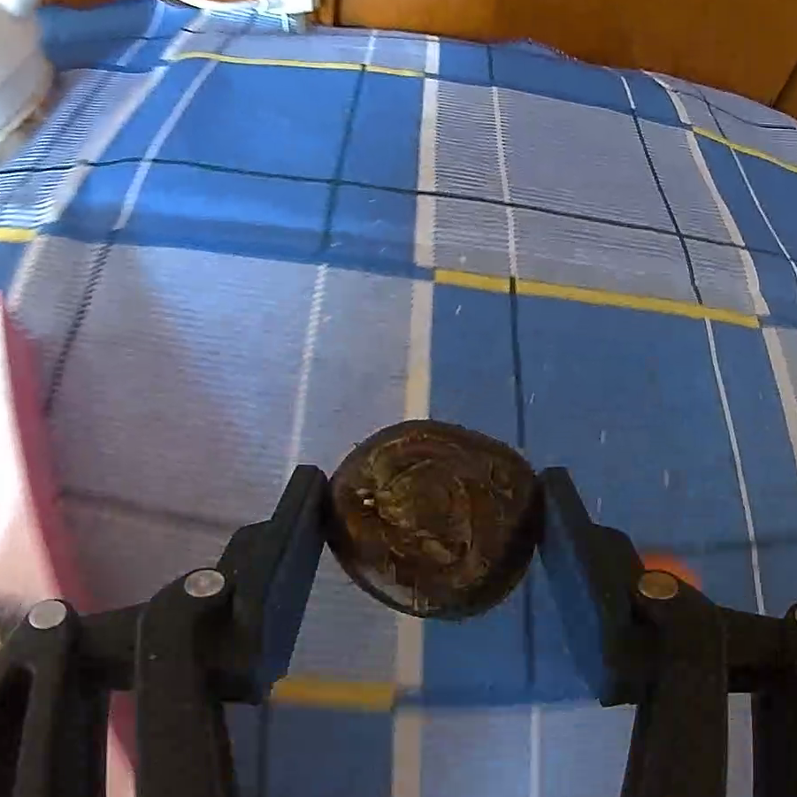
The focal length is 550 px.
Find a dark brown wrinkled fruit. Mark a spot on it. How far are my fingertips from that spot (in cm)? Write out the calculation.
Where the fingertips would meet: pixel (427, 478), depth ≈ 13.1 cm
Dark brown wrinkled fruit: pixel (434, 508), depth ≈ 10.1 cm
Forward = object depth - fingertip depth = 10.1 - 13.1 = -3.0 cm
Right of the fingertips ≈ 0.1 cm
Down from the fingertips ≈ -0.2 cm
Straight-line distance = √(forward² + right² + down²) = √((-3.0)² + 0.1² + (-0.2)²) = 3.0 cm
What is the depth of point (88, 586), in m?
0.132
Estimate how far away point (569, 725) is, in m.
0.133
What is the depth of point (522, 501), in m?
0.104
